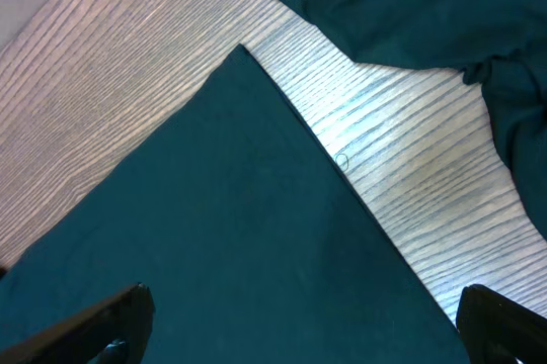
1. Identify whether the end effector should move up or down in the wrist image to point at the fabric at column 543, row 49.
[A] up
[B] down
A
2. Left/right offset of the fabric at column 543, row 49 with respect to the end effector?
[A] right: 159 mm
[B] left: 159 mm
A
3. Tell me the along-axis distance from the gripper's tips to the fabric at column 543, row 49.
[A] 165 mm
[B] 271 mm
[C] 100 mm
A
